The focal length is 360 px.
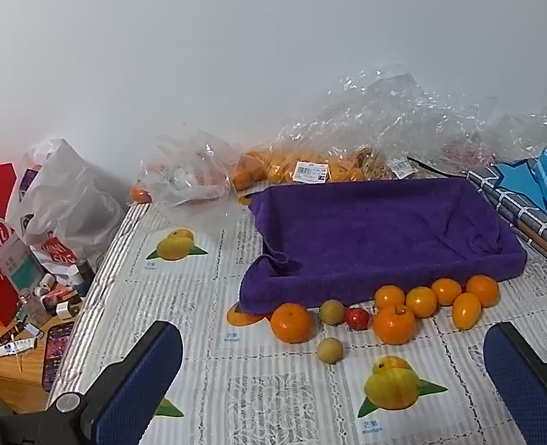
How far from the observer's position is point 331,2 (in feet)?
1.793

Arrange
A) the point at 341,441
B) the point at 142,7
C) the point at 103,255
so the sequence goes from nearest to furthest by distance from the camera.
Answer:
the point at 341,441
the point at 142,7
the point at 103,255

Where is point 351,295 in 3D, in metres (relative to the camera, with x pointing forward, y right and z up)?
(0.385, 0.084, -0.080)

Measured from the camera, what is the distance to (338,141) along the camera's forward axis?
633mm

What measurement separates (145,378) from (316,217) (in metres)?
0.457

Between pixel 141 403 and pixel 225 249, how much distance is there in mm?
413

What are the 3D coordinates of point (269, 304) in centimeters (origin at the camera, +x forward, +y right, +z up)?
(38.9, -0.5, -8.9)

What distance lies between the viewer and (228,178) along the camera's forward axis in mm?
493

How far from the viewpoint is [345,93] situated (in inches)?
24.68

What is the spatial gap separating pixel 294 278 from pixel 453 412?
0.214 meters

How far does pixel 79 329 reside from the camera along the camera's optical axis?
1.262 ft

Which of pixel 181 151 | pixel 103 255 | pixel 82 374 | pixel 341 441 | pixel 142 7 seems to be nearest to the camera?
pixel 341 441

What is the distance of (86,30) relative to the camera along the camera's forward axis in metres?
0.559

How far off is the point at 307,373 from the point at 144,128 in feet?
1.843

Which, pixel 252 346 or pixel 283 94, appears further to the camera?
pixel 283 94

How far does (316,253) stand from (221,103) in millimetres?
358

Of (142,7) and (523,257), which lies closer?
(523,257)

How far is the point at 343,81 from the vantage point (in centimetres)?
62.4

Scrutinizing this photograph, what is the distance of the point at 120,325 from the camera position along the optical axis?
1.281ft

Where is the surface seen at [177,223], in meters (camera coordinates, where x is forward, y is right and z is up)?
(0.550, -0.150, -0.002)

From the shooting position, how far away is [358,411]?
282mm

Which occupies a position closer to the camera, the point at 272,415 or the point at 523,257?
the point at 272,415

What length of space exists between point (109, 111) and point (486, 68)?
2.522 ft
